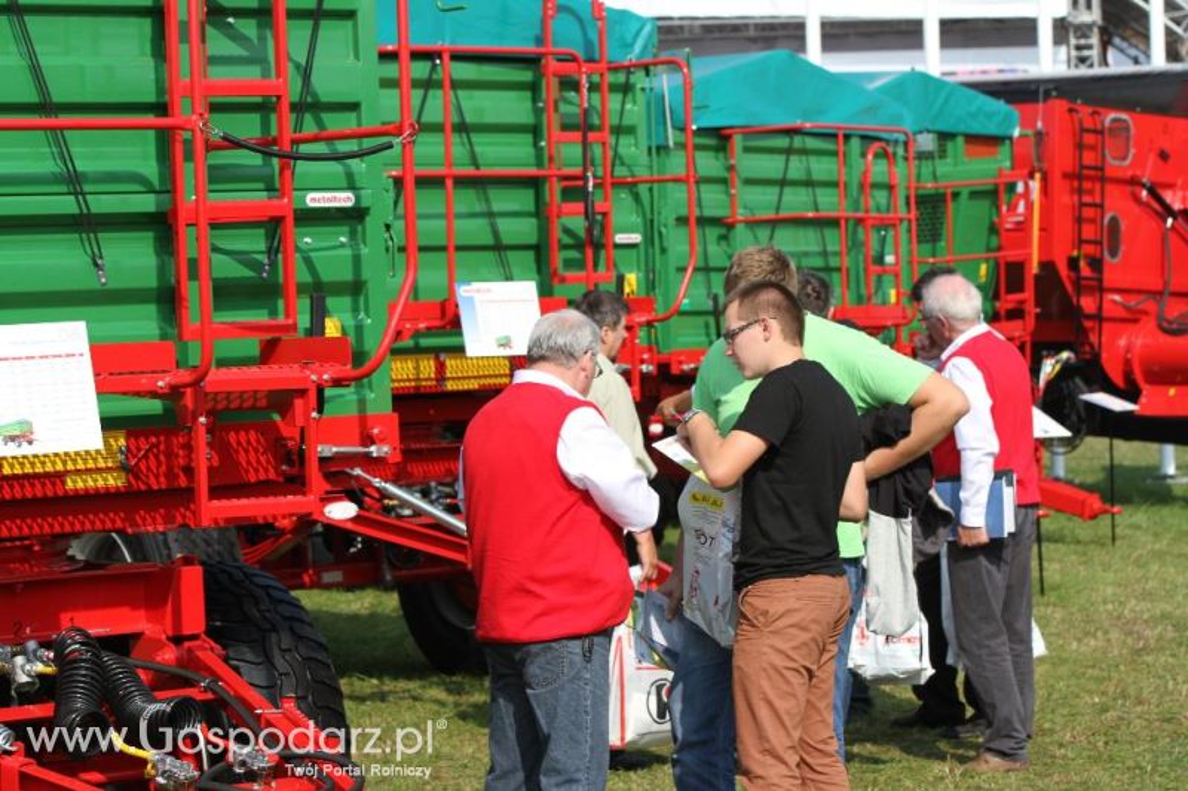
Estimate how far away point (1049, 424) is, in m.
17.840
